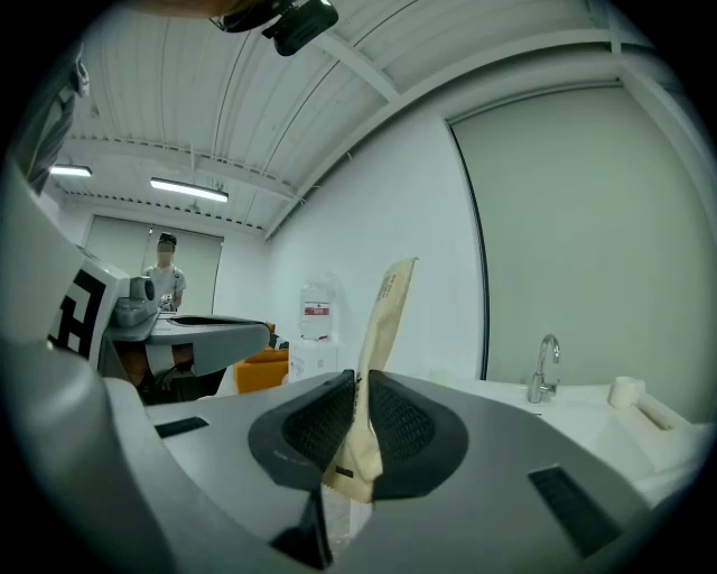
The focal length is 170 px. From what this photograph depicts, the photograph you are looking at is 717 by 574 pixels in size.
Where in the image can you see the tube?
[374, 336]

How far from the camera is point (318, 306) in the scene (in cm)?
130.7

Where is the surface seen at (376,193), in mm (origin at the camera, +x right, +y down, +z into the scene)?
(137, -758, 1291)

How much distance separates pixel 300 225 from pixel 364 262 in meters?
1.71

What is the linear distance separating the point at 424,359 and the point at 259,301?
385.1 centimetres

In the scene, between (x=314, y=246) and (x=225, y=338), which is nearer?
(x=225, y=338)

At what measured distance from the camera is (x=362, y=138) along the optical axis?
1532mm

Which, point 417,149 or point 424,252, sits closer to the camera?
point 424,252

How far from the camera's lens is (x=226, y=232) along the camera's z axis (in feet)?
10.90

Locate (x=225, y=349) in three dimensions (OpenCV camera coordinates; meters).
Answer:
(-0.100, 0.048, 0.102)

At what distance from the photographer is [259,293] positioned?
3601 millimetres

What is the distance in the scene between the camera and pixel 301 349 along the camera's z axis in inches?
46.95

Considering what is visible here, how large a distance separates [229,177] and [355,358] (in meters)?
2.77

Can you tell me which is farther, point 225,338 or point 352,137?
point 352,137

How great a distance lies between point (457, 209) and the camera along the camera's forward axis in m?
0.79

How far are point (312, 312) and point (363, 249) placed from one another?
0.63 metres

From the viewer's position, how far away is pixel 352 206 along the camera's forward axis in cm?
151.1

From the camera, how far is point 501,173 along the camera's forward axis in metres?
0.77
